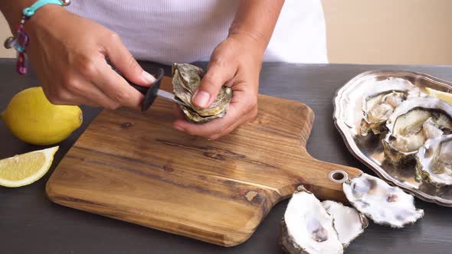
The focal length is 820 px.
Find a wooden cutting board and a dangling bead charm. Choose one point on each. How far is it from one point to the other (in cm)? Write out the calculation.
Wooden cutting board: pixel (193, 170), depth: about 97.3 cm
Dangling bead charm: pixel (21, 47), depth: about 98.9 cm
Offset across the image: about 25.7 cm
Depth offset = 98.9 - 97.3 = 1.6 cm
Straight-line distance = sqrt(offset across the image^2 + depth offset^2) = sqrt(25.7^2 + 1.6^2) = 25.7 cm
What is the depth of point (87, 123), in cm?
107.1
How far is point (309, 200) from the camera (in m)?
0.91
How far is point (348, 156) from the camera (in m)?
1.00
